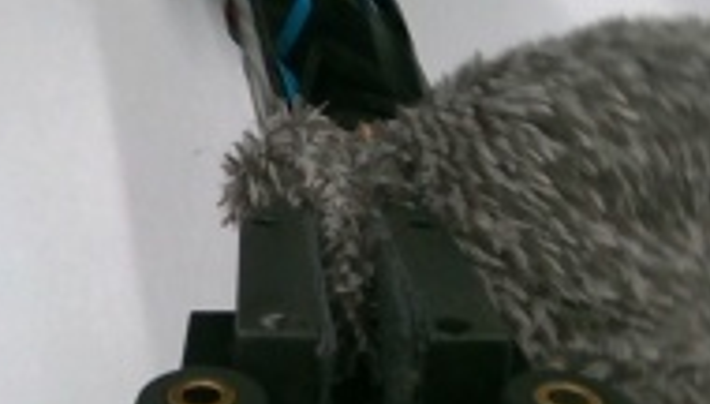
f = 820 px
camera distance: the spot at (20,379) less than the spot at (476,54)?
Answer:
Yep.
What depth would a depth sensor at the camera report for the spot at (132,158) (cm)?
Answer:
Approximately 20.8 centimeters.
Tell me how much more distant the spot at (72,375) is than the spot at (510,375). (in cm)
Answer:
Approximately 10.5 centimeters.
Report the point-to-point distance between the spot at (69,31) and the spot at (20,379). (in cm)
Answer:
Approximately 10.3 centimeters.
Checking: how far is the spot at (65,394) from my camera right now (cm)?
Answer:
Approximately 17.8 centimeters.
